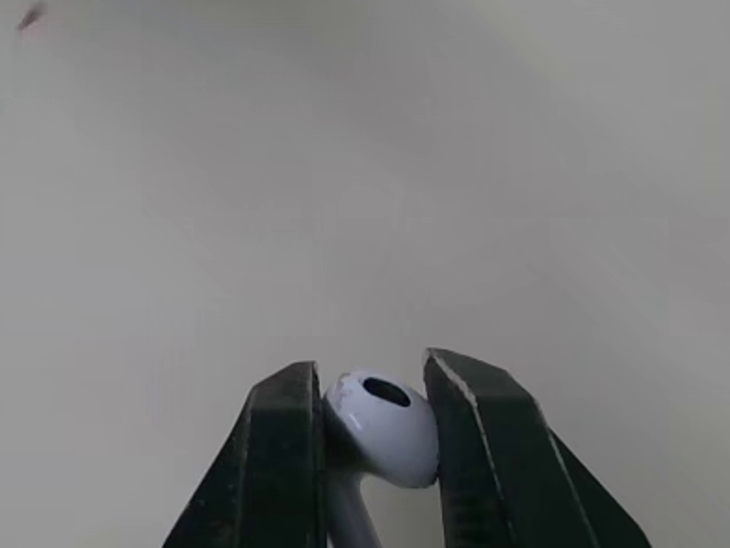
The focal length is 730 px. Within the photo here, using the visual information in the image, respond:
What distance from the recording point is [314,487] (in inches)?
2.71

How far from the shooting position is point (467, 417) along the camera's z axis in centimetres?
8.0

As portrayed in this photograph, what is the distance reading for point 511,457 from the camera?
7.2cm

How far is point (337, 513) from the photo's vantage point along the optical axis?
0.085 metres

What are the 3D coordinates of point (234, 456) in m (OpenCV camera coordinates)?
(-0.013, 0.019, 0.073)

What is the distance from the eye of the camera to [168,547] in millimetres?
64

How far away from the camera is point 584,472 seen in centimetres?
7.1

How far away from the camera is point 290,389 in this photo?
0.084 metres

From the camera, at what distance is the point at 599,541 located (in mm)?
65

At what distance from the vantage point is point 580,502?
6.8 centimetres

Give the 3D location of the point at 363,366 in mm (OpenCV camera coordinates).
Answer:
(-1, 16, 121)
